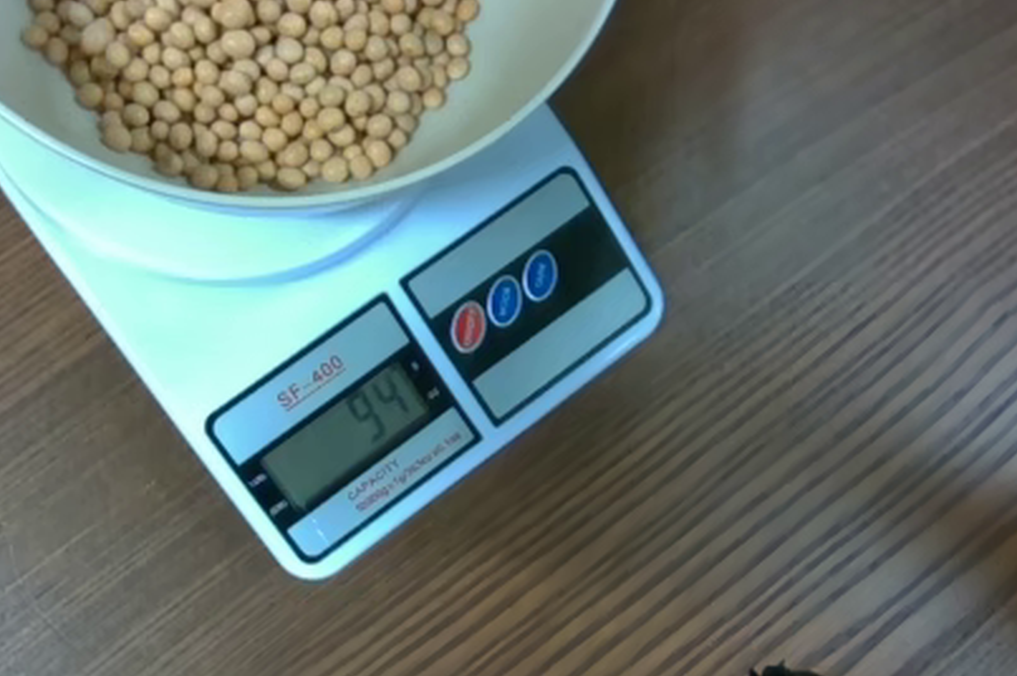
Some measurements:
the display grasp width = 19mm.
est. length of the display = 51mm.
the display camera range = 251mm.
